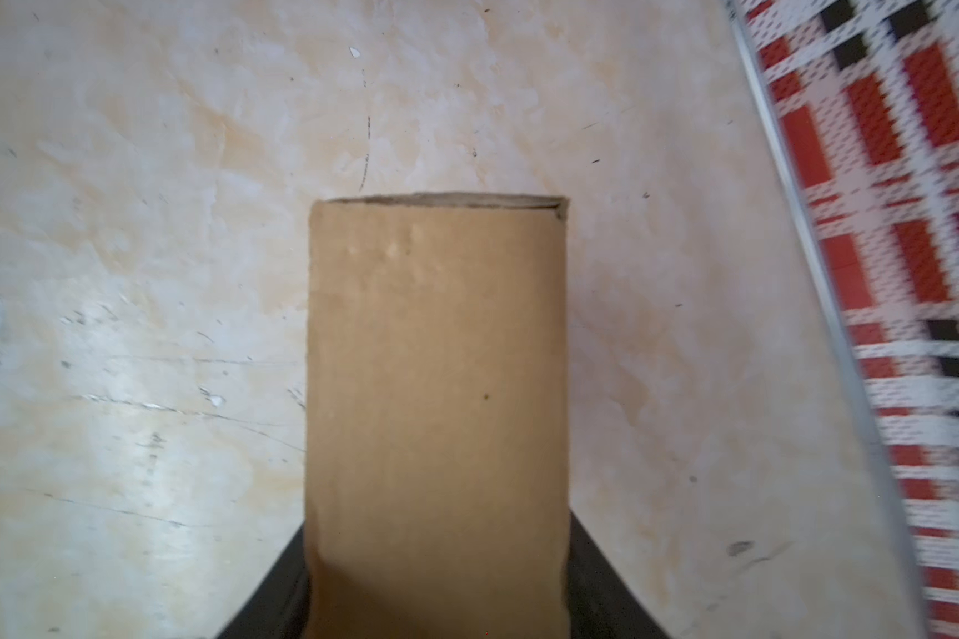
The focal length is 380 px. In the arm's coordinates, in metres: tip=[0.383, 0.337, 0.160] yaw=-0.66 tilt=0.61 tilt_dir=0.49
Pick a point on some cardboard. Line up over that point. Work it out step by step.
Cardboard: at (423, 355)
Going straight down, the gripper lands at: (364, 404)
Offset right in the picture ≈ -0.008 m, after correcting for the viewing angle (in raw pixels, the point is right of the landing spot)
Offset up in the picture ≈ 0.038 m
Picture right, in the arm's axes = (cos(yaw), sin(yaw)) = (cos(-0.66), sin(-0.66)) = (0.790, -0.613)
Picture up, in the arm's axes = (-sin(yaw), cos(yaw)) = (0.613, 0.790)
Move = offset right × picture right + offset up × picture up = -0.008 × (0.790, -0.613) + 0.038 × (0.613, 0.790) = (0.017, 0.035) m
Target = tip + move = (0.383, 0.337) + (0.017, 0.035) = (0.400, 0.372) m
Distance to move = √(0.017² + 0.035²) = 0.039 m
Lined up to begin with (within 0.02 m)? 0.039 ≥ 0.02, so no
